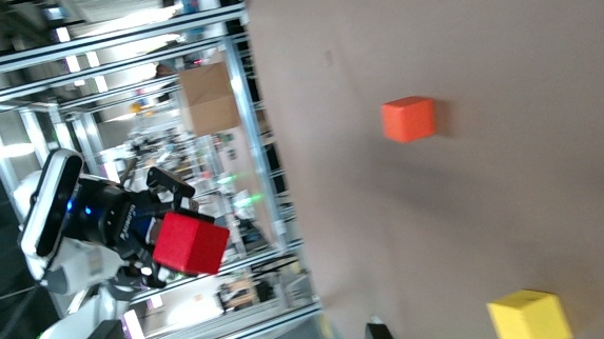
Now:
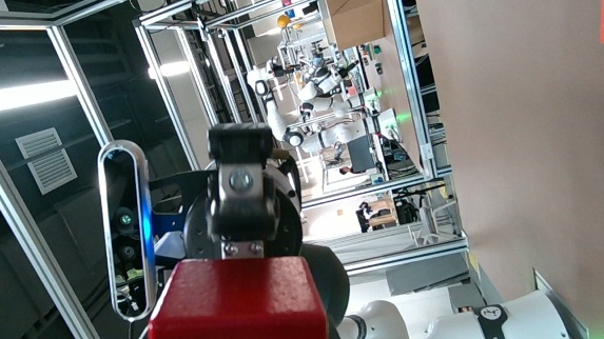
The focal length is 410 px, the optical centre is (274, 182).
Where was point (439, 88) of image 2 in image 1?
[285, 172]
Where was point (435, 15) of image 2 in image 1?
[278, 111]
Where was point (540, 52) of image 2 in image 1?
[354, 142]
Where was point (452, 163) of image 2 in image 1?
[302, 236]
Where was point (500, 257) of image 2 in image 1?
[346, 312]
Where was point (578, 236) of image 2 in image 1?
[395, 279]
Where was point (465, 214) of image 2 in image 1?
[316, 277]
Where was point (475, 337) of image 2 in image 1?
out of view
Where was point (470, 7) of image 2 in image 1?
[304, 107]
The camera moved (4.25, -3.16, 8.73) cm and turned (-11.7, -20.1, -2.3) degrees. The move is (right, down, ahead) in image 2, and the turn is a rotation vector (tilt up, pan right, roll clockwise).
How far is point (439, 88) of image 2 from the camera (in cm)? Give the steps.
Same point in image 1: (285, 172)
Lens distortion: small
Corrected for the turn = (285, 172) rotated by (11.7, 20.1, 2.3) degrees = (442, 85)
Parallax in x = 442 - 439 = 3 px, too small to triangulate
Estimated depth ≈ 129.3 cm
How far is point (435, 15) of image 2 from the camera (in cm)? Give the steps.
Same point in image 1: (278, 111)
Lens distortion: small
Corrected for the turn = (278, 111) rotated by (11.7, 20.1, 2.3) degrees = (439, 14)
Parallax in x = 439 - 435 = 4 px, too small to triangulate
Estimated depth ≈ 110.6 cm
